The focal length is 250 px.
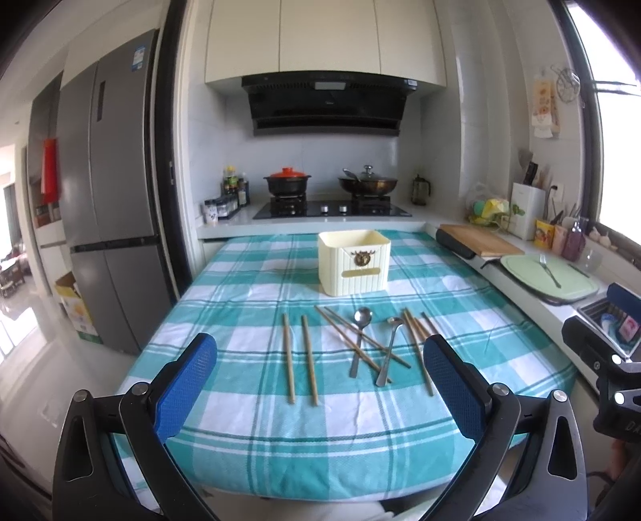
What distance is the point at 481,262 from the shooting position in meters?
0.631

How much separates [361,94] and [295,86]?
359 millimetres

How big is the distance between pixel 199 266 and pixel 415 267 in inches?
34.69

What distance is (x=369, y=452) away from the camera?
23.4 cm

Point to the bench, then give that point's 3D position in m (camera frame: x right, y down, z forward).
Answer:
(248, 441), at (-0.088, 0.222, 0.246)

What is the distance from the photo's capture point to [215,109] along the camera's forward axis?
1083 mm

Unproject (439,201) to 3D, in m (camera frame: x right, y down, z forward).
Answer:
(0.688, -0.362, 1.260)

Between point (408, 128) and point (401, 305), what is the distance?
133.5 cm

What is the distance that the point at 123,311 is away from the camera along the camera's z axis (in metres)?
1.083

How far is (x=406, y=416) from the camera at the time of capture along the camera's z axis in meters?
0.277

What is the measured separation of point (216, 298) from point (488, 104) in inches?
57.61

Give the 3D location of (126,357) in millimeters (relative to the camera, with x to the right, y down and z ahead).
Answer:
(-1299, 623, 1218)

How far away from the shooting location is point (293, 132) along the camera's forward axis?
52.66 inches

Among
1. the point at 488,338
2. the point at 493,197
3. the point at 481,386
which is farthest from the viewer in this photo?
the point at 493,197

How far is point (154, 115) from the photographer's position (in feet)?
2.318

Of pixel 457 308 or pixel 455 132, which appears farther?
pixel 455 132

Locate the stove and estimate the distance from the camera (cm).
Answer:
(333,209), 122.9 cm

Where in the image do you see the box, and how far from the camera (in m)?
(353,263), 0.555 m

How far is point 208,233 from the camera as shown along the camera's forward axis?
1.003 m

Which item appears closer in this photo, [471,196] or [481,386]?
[481,386]
